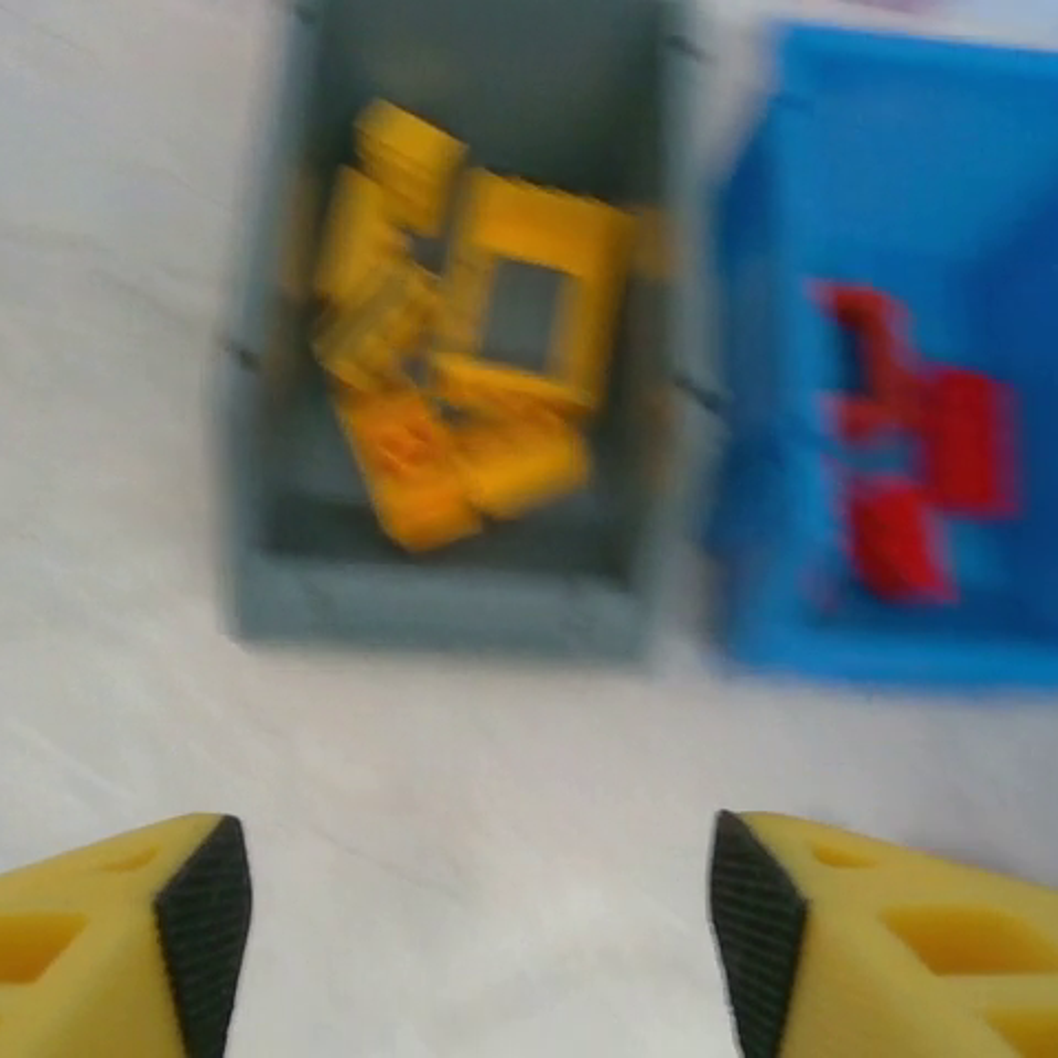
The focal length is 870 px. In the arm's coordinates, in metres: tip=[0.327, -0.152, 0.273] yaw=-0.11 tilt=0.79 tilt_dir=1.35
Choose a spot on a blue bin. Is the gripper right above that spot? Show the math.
Blue bin: at (997, 186)
Going straight down, the gripper lands at: (401, 838)
Offset right in the image ≈ 0.253 m
Offset up in the image ≈ 0.268 m
Image right, in the arm's axes = (cos(yaw), sin(yaw)) = (cos(-0.11), sin(-0.11)) = (0.994, -0.110)
Image up, in the arm's axes = (-sin(yaw), cos(yaw)) = (0.110, 0.994)
Move = offset right × image right + offset up × image up = 0.253 × (0.994, -0.110) + 0.268 × (0.110, 0.994) = (0.281, 0.239) m
New position = tip + move = (0.327, -0.152) + (0.281, 0.239) = (0.608, 0.087) m
Distance to move = √(0.281² + 0.239²) = 0.369 m
Lined up (within 0.02 m)? 0.369 ≥ 0.02, so no
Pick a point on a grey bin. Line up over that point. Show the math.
Grey bin: at (565, 93)
Going straight down, the gripper lands at: (401, 838)
Offset right in the image ≈ 0.059 m
Offset up in the image ≈ 0.293 m
Image right, in the arm's axes = (cos(yaw), sin(yaw)) = (cos(-0.11), sin(-0.11)) = (0.994, -0.110)
Image up, in the arm's axes = (-sin(yaw), cos(yaw)) = (0.110, 0.994)
Move = offset right × image right + offset up × image up = 0.059 × (0.994, -0.110) + 0.293 × (0.110, 0.994) = (0.091, 0.285) m
New position = tip + move = (0.327, -0.152) + (0.091, 0.285) = (0.418, 0.133) m
Distance to move = √(0.091² + 0.285²) = 0.299 m
Lined up to begin with (within 0.02 m)? 0.299 ≥ 0.02, so no
